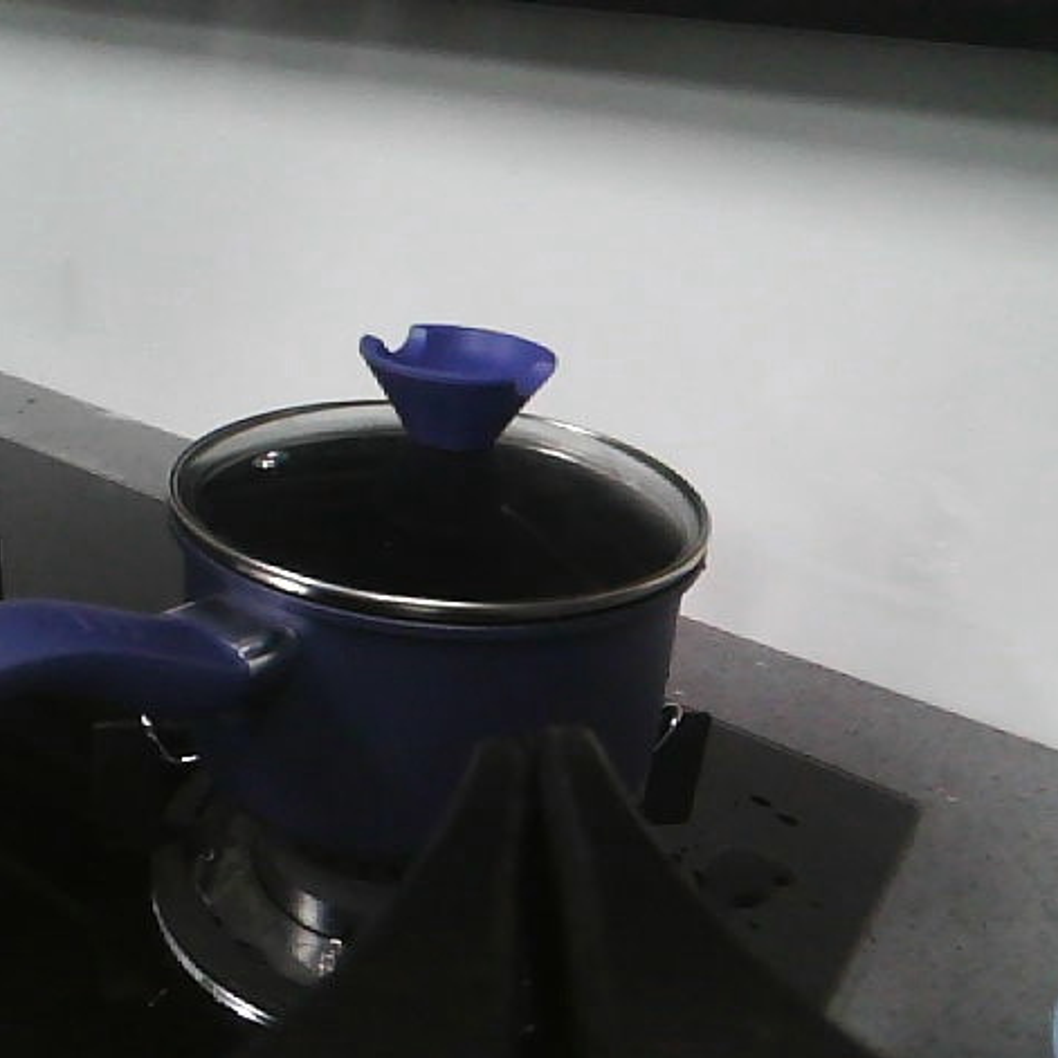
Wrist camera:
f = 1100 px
Planning a pinch grasp on the blue funnel-shaped knob at column 454, row 382: how wide is it?
4.6 cm

Depth to the blue funnel-shaped knob at column 454, row 382, please.
31.5 cm

